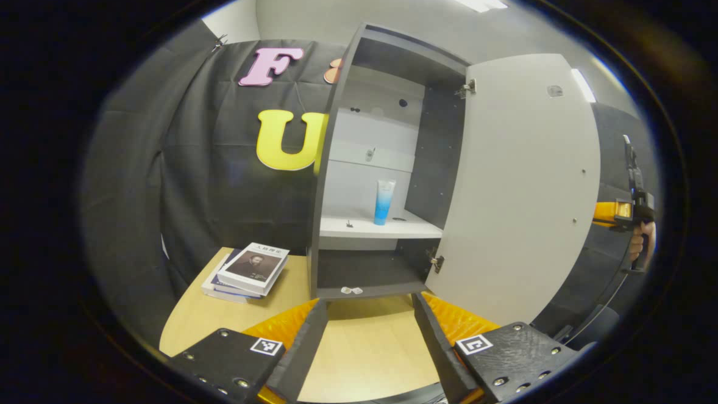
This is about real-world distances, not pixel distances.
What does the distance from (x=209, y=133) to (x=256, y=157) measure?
1.117 ft

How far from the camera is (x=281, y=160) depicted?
0.878m

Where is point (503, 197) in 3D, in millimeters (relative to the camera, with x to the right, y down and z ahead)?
(347, -15, 377)

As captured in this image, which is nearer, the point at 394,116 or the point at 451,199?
the point at 451,199

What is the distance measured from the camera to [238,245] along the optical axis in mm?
889

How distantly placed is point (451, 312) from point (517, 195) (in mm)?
388

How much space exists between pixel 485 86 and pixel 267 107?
0.971m

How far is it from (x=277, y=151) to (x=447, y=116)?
2.534 ft

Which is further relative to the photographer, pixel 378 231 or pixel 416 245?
pixel 416 245

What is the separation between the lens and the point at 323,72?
876mm

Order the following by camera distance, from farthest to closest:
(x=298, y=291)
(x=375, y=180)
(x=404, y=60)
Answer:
(x=375, y=180)
(x=298, y=291)
(x=404, y=60)

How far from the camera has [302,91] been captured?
0.863 meters

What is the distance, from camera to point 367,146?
0.772m

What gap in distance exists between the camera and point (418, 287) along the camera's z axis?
0.572 metres

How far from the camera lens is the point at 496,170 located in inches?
15.74

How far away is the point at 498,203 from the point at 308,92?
1.034 meters

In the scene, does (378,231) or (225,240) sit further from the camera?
(225,240)

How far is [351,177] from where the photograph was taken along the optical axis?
78.4 cm

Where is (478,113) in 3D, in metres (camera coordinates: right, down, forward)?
(0.356, -0.305, 0.449)

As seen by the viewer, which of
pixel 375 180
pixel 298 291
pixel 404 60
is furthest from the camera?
pixel 375 180

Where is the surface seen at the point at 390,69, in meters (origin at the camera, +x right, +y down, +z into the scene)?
(0.123, -0.615, 0.617)

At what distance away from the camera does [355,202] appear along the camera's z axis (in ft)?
2.665

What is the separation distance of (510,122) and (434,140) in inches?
14.11
